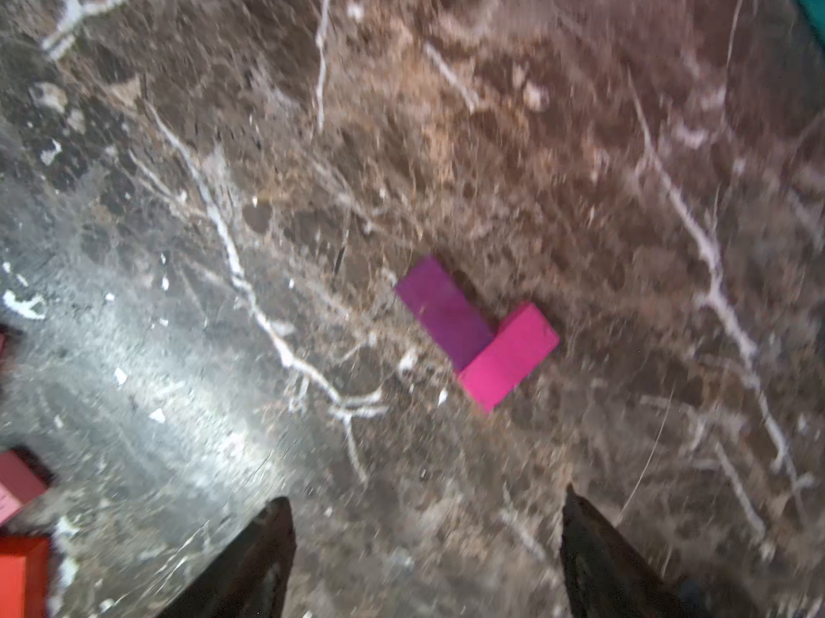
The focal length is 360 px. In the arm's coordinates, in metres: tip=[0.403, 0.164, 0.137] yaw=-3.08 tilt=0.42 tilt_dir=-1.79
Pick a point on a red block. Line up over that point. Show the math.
Red block: at (6, 564)
Where the gripper would land: (401, 386)
Offset right in the image ≈ -0.208 m
Offset up in the image ≈ -0.082 m
Image right, in the arm's axes = (cos(yaw), sin(yaw)) = (cos(-3.08), sin(-3.08)) = (-0.998, -0.062)
Image up, in the arm's axes = (-sin(yaw), cos(yaw)) = (0.062, -0.998)
Move = offset right × image right + offset up × image up = -0.208 × (-0.998, -0.062) + (-0.082) × (0.062, -0.998) = (0.202, 0.095) m
Goal = tip + move = (0.403, 0.164) + (0.202, 0.095) = (0.605, 0.259) m
Length of the move = √(0.202² + 0.095²) = 0.223 m
Lined up already (within 0.02 m)? 0.223 ≥ 0.02, so no
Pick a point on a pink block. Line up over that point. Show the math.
Pink block: at (525, 340)
Where the gripper would land: (401, 386)
Offset right in the image ≈ 0.073 m
Offset up in the image ≈ 0.028 m
Image right, in the arm's axes = (cos(yaw), sin(yaw)) = (cos(-3.08), sin(-3.08)) = (-0.998, -0.062)
Image up, in the arm's axes = (-sin(yaw), cos(yaw)) = (0.062, -0.998)
Move = offset right × image right + offset up × image up = 0.073 × (-0.998, -0.062) + 0.028 × (0.062, -0.998) = (-0.071, -0.032) m
Goal = tip + move = (0.403, 0.164) + (-0.071, -0.032) = (0.332, 0.132) m
Length of the move = √((-0.071)² + (-0.032)²) = 0.078 m
Lined up already (within 0.02 m)? 0.078 ≥ 0.02, so no
